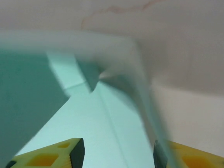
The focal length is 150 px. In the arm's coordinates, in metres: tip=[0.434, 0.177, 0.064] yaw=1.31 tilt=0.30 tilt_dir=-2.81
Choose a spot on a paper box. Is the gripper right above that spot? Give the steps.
Paper box: pixel (98, 126)
Where the gripper would land: (127, 117)
Gap right in the image ≈ -0.027 m
Gap up in the image ≈ -0.010 m
Image right, in the arm's axes = (cos(yaw), sin(yaw)) = (cos(1.31), sin(1.31)) = (0.258, 0.966)
Image up, in the arm's axes = (-sin(yaw), cos(yaw)) = (-0.966, 0.258)
Move = gap right · image right + gap up · image up = -0.027 · (0.258, 0.966) + (-0.010) · (-0.966, 0.258) = (0.003, -0.029) m
Goal = tip + move = (0.434, 0.177) + (0.003, -0.029) = (0.437, 0.148) m
Distance to move = √(0.003² + (-0.029)²) = 0.029 m
Lined up (within 0.02 m)? 0.029 ≥ 0.02, so no
